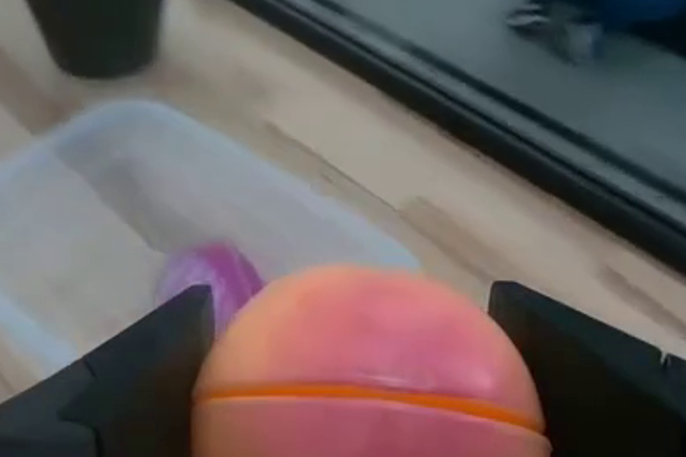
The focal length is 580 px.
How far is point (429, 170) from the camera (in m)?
0.401
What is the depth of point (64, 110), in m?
0.397
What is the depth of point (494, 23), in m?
2.459
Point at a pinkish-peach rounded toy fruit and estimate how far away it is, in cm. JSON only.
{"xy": [369, 415], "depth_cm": 7.0}
